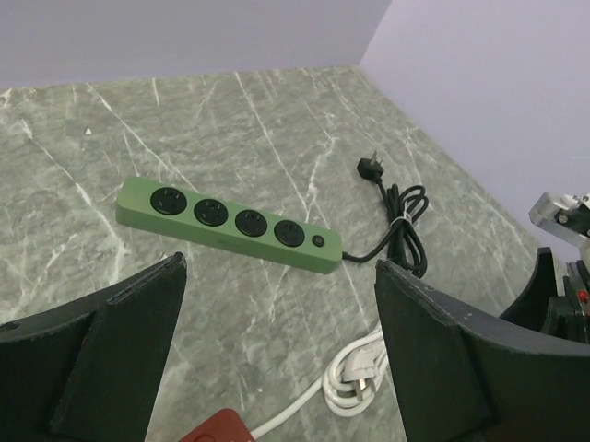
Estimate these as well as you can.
**If the rule is 'grab the black plug unless it is farther from the camera than the green power strip', should the black plug be grabbed?
[A] no [B] yes**
[A] no

**Imagine showing someone this image flipped left-to-right; which object would they see farther right, the black plug or the green power strip?
[A] the green power strip [B] the black plug**
[A] the green power strip

**Holding the gripper still, which way must the green power strip be shifted, right or left as the camera sees it, to end up at the gripper?
[A] left [B] right**
[B] right

**Suppose the black plug and the green power strip were shifted, keeping their distances from the camera, so it looked straight through both. Which would be at the back, the green power strip or the black plug?
[A] the green power strip [B] the black plug**
[B] the black plug

